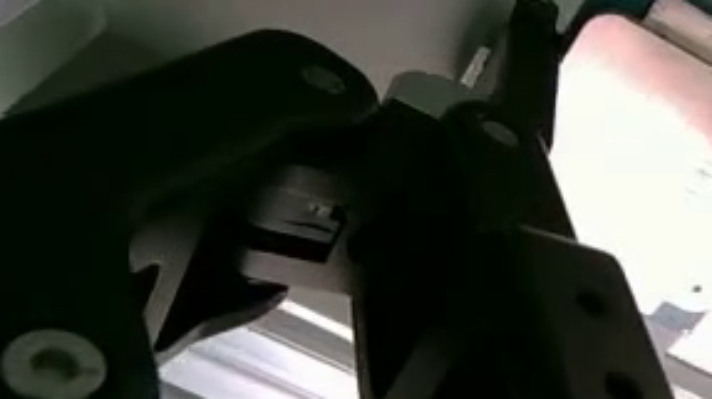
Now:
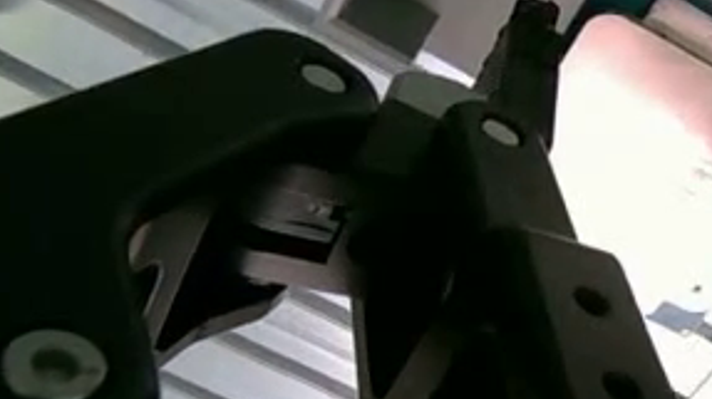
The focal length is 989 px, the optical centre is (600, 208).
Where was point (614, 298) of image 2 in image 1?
on the gripper
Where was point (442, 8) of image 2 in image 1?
hidden
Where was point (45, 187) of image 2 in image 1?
on the gripper
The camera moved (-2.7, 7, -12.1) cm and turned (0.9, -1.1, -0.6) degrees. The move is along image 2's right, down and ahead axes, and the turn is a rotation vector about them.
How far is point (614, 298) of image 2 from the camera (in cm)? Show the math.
Match in image 1: it moves with the camera, so can't triangulate
Depth ≈ 8.8 cm
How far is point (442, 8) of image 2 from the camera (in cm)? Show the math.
Match in image 1: hidden, so can't triangulate
Depth ≈ 34.2 cm
